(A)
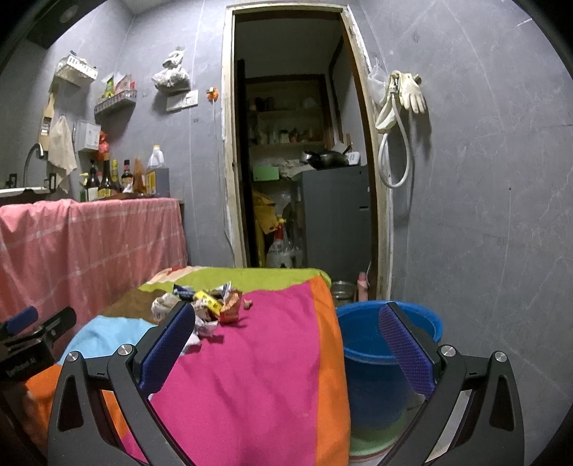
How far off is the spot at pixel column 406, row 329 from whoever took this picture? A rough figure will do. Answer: It's 8 cm away.
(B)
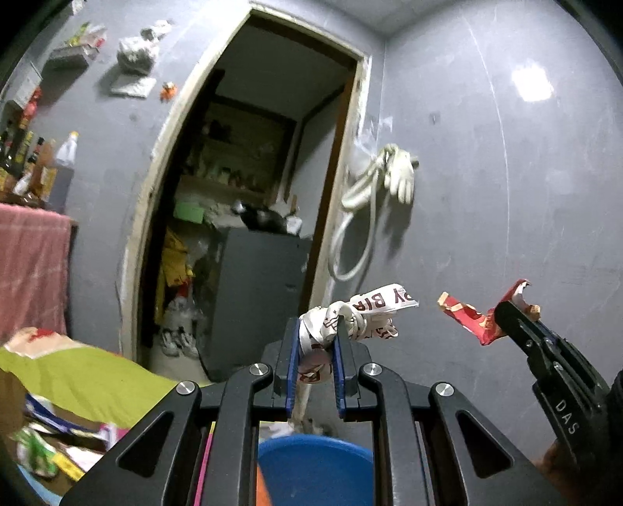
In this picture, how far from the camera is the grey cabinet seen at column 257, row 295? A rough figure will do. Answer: Looks like 118 cm.
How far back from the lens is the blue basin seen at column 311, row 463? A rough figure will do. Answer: Maybe 37 cm.
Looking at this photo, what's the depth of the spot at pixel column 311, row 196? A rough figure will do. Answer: Roughly 155 cm.
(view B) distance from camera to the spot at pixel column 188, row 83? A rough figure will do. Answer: I'd estimate 59 cm.
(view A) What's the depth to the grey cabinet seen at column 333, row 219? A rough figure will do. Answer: It's roughly 133 cm from the lens.
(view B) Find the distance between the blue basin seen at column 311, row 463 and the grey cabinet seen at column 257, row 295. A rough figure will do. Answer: Roughly 89 cm.
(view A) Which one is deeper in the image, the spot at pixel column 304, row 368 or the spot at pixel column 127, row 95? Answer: The spot at pixel column 127, row 95 sits farther back.
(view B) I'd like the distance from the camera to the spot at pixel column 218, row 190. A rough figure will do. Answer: Maybe 186 cm.
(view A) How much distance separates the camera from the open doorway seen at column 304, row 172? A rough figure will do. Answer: The camera is 127 cm from the open doorway seen at column 304, row 172.
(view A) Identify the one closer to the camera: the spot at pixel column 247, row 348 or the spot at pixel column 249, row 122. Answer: The spot at pixel column 247, row 348 is closest.
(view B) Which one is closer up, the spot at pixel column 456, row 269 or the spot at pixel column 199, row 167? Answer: The spot at pixel column 456, row 269 is closer to the camera.
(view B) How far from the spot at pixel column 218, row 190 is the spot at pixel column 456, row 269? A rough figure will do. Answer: Somewhere around 187 cm.
